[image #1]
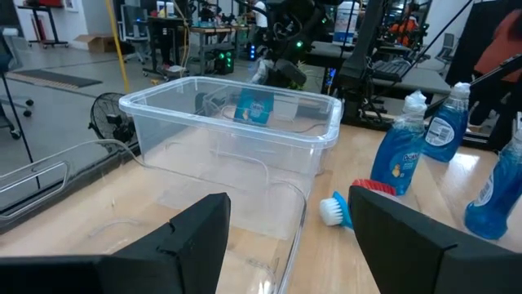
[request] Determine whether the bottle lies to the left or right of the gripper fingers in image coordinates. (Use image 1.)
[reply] Right
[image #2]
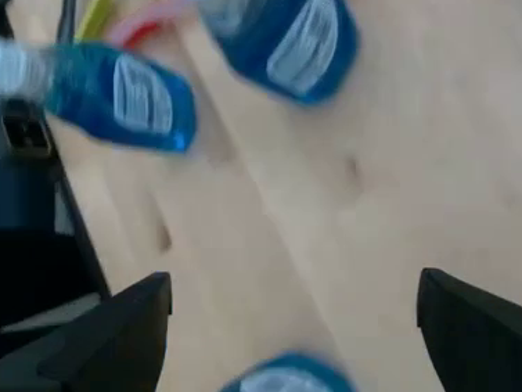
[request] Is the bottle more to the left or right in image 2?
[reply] Left
